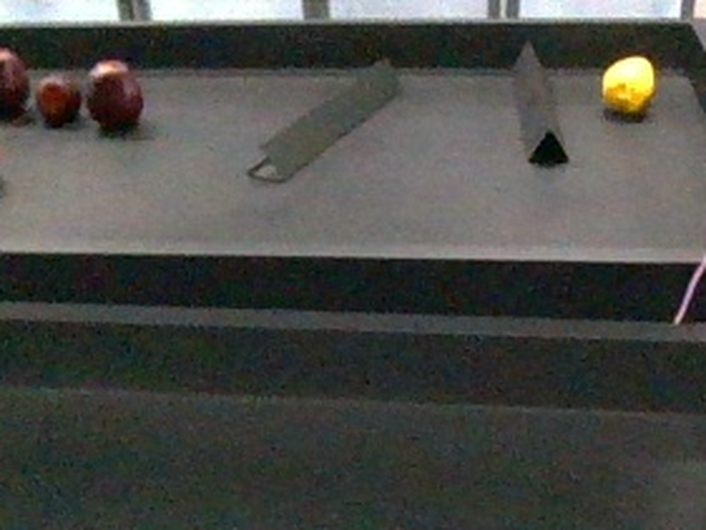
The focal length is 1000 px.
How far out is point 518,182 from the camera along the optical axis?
1.164 m

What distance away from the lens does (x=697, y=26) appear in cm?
146.8

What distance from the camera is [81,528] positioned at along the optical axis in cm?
70.3

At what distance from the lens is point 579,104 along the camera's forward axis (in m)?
1.385

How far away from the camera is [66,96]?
142.2 cm
